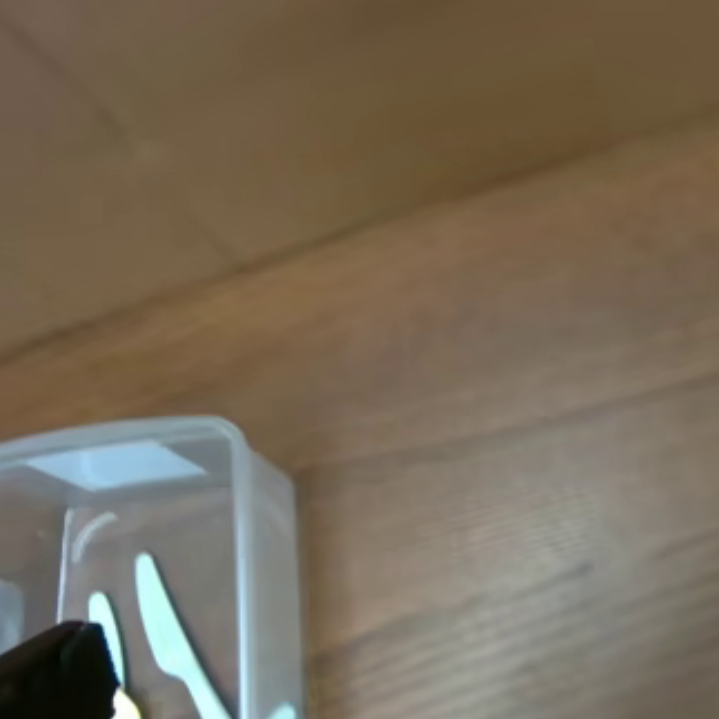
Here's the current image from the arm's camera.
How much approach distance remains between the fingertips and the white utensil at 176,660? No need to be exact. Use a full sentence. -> The white utensil at 176,660 lies ahead of the gripper tips, along the gripper axis, by 0.25 meters.
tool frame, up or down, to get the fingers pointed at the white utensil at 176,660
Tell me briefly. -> You'd move down.
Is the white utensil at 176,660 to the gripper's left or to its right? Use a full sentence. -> For alignment with the white utensil at 176,660, the direction of travel is left.
